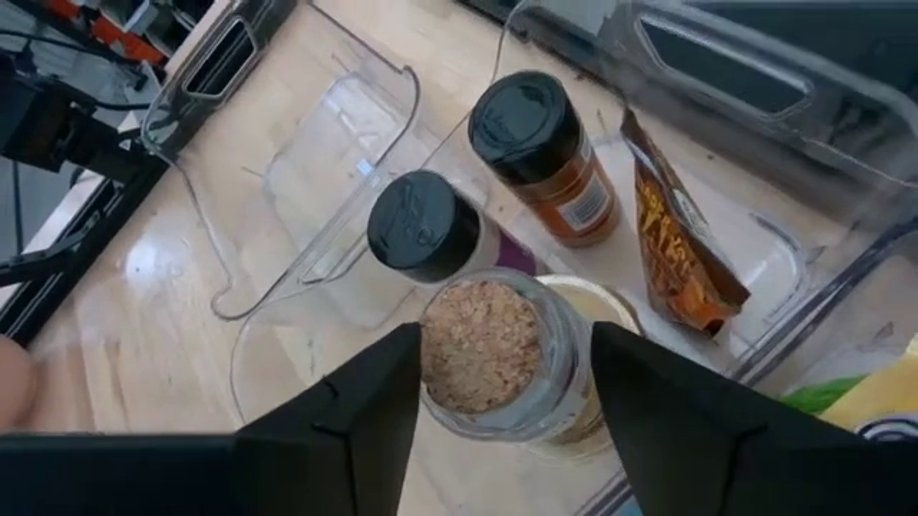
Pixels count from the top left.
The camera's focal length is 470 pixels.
To face the seasoning jar at (x=527, y=134) head-on, the arm should shift in its camera frame up.
Taken left-right from the claw, the seasoning jar at (x=527, y=134) is located 1.6 centimeters to the right.
The forward distance from the fingertips along the tool axis to the seasoning jar at (x=527, y=134) is 9.7 centimeters.
